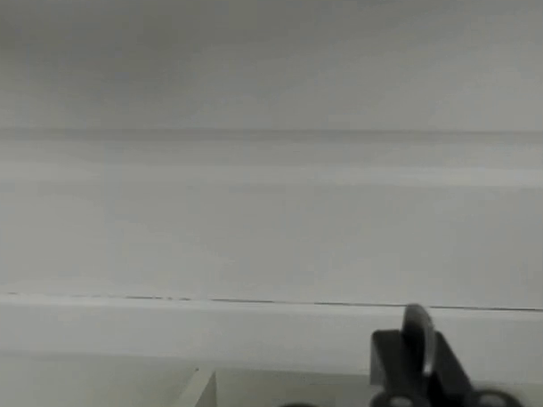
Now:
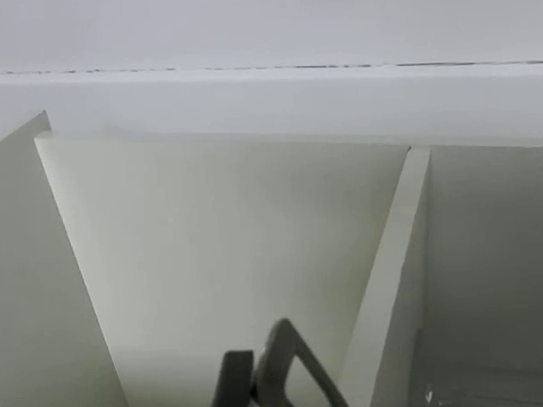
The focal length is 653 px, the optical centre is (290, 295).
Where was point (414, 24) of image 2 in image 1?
[223, 269]
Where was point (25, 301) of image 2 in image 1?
out of view
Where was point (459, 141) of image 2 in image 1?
[238, 365]
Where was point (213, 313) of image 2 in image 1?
out of view
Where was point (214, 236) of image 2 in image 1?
out of view
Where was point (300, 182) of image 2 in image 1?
[107, 396]
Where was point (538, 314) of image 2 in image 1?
out of view
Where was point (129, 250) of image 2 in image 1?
out of view
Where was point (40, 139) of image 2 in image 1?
out of view
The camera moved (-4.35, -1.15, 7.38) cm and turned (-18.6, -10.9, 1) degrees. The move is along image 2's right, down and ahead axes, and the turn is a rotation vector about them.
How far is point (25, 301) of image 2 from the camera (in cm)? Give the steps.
In image 1: out of view, so can't triangulate
Depth ~ 42.2 cm
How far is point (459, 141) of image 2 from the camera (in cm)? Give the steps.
In image 1: (238, 365)
Lens distortion: small
Without the rotation = (238, 365) rotated by (18.6, 10.9, -1) degrees = (363, 149)
Parallax in x = 363 - 459 = -96 px
Pixels from centre = 363 - 290 = 73 px
Depth = (focal length * move right - pixels from centre * move ahead) / parallax = (653 * (-4.35) - 73 * 7.38) / (-96) = (-2840.55 - 538.74) / (-96) = -3379.29 / (-96) = 35.2 cm
